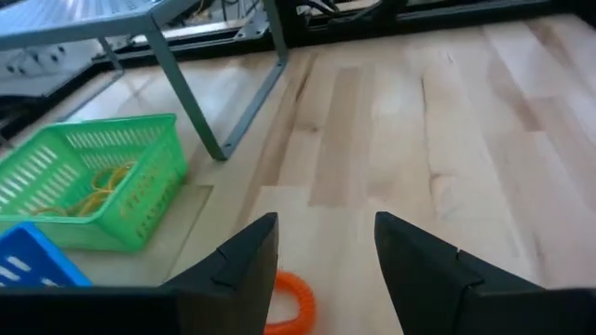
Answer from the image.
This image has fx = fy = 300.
The lateral shift required before the jaws line up with the green basket seen at [50, 167] is 25 cm left.
Aligning the claw with the blue basket seen at [35, 265] in the end effector's frame takes 18 cm left and 7 cm down.
Projected onto the approach axis, the distance from the fingertips to the blue basket seen at [35, 265] comes to 6 cm.
Ignoring sideways offset, the green basket seen at [50, 167] is ahead of the fingertips along the gripper's pointing direction by 17 cm.
